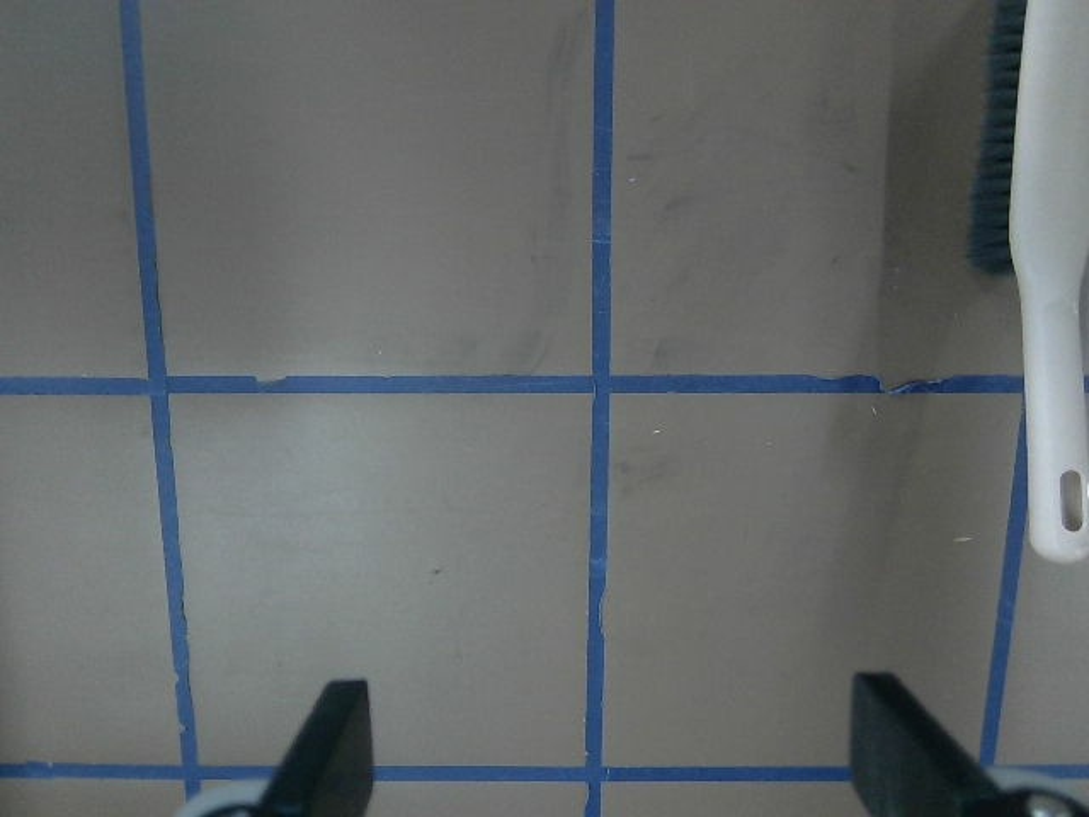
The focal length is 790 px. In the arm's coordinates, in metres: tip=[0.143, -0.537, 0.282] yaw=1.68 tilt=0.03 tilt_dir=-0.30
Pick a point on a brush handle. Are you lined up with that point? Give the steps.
Brush handle: pixel (1049, 315)
Where the gripper would land: (577, 451)
Offset right in the picture ≈ 0.220 m
Offset up in the picture ≈ 0.073 m
Picture right, in the arm's axes = (cos(yaw), sin(yaw)) = (cos(1.68), sin(1.68)) = (-0.109, 0.994)
Picture up, in the arm's axes = (-sin(yaw), cos(yaw)) = (-0.994, -0.109)
Move = offset right · picture right + offset up · picture up = 0.220 · (-0.109, 0.994) + 0.073 · (-0.994, -0.109) = (-0.097, 0.211) m
Goal = tip + move = (0.143, -0.537) + (-0.097, 0.211) = (0.046, -0.326) m
Length of the move = √((-0.097)² + 0.211²) = 0.232 m
Lined up (within 0.02 m)? 0.232 ≥ 0.02, so no
